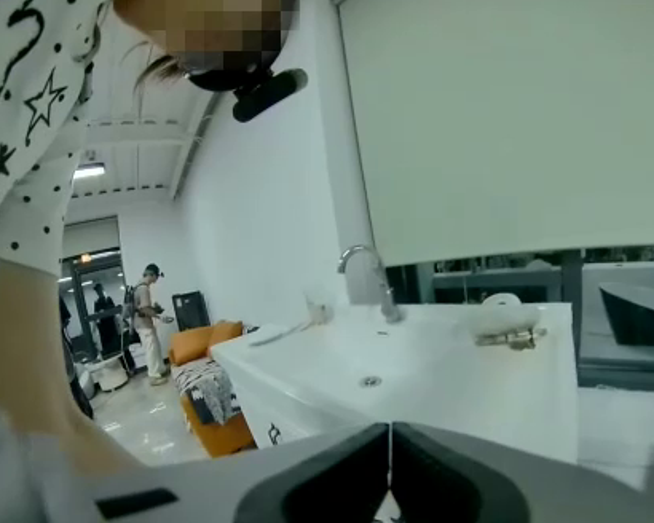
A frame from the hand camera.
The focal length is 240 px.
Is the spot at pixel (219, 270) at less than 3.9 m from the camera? Yes.
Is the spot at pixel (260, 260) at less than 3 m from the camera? Yes.
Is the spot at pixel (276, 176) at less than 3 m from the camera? Yes.
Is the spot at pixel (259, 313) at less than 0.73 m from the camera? No.
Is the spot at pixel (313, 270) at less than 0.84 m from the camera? No.
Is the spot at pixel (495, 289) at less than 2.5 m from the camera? Yes.
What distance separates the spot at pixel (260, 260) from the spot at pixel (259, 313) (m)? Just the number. 0.40
